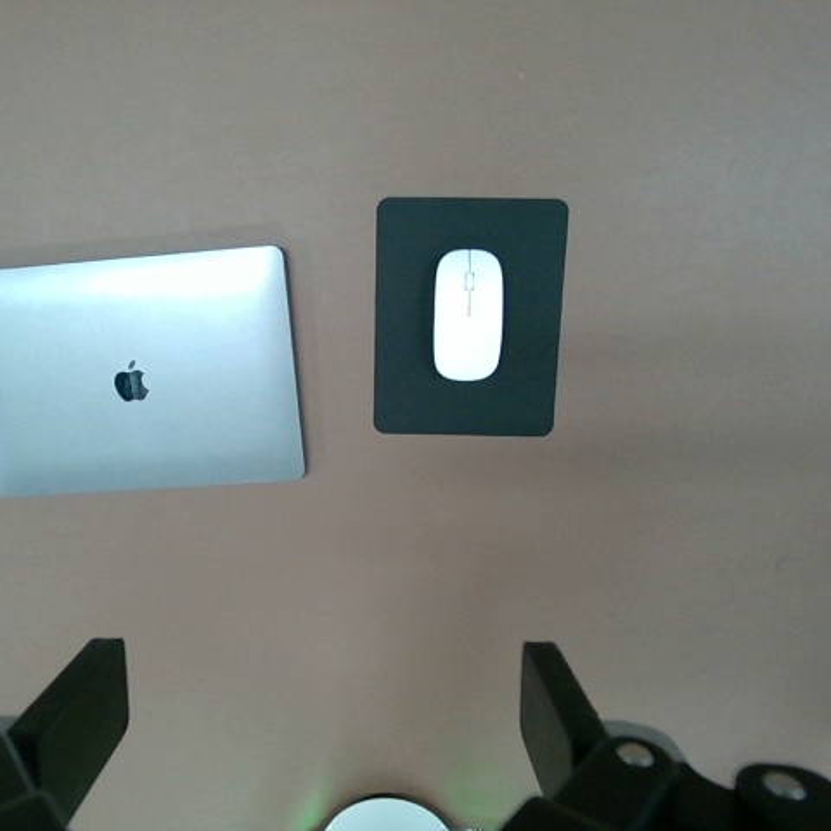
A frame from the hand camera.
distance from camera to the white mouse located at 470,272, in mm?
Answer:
That's 570 millimetres.
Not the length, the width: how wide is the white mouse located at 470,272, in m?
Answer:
Somewhere near 0.058 metres.
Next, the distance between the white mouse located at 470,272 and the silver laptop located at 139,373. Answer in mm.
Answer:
About 309 millimetres.
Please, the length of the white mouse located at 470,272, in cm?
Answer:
11.1 centimetres.
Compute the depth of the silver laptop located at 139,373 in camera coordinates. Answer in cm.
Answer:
Estimated at 61.1 centimetres.
